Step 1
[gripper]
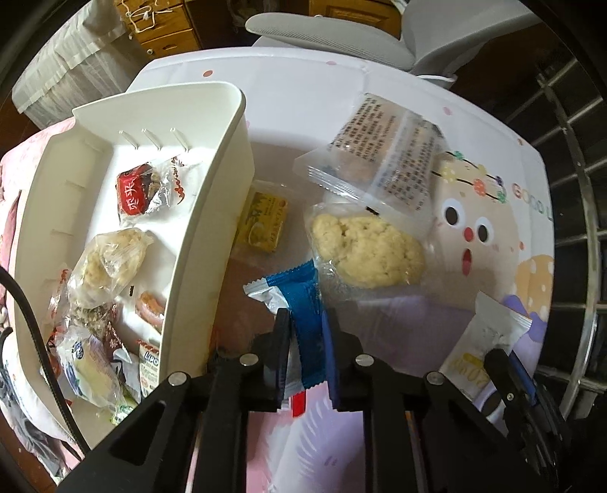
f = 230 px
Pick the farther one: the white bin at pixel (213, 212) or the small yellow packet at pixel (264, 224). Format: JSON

{"value": "small yellow packet"}

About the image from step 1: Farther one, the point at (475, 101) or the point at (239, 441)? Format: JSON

{"value": "point at (475, 101)"}

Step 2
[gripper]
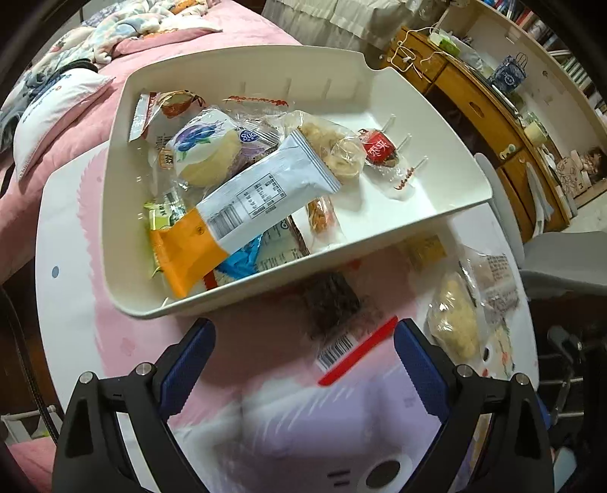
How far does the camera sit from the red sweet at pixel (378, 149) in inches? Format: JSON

{"value_in": 8.9}

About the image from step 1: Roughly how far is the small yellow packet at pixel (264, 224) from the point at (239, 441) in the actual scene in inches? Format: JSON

{"value_in": 5.7}

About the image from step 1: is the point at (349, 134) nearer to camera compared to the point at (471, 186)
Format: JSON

{"value": true}

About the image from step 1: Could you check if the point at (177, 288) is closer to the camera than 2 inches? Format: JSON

{"value": false}

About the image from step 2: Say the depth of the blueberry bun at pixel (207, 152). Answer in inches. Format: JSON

{"value_in": 5.8}

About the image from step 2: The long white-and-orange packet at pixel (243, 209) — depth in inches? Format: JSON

{"value_in": 5.2}

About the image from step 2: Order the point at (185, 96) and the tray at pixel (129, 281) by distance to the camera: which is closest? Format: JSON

{"value": "tray at pixel (129, 281)"}

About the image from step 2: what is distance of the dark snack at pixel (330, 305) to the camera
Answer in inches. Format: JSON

{"value_in": 6.8}

